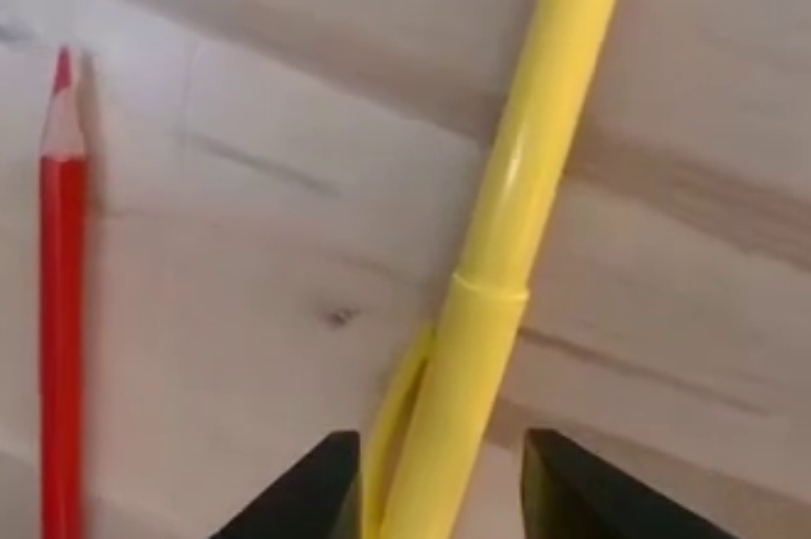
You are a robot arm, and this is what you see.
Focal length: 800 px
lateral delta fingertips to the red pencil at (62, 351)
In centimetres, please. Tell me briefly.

Roughly 6.5 centimetres left for the red pencil at (62, 351).

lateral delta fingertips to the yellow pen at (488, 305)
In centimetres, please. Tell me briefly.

Roughly 0.6 centimetres right for the yellow pen at (488, 305).

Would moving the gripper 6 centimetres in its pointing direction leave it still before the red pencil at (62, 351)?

no

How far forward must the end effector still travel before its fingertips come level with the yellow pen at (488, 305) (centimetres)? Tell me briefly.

1.4 centimetres or so.

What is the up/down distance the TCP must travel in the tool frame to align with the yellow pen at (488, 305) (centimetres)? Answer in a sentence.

You need 1.8 centimetres up.

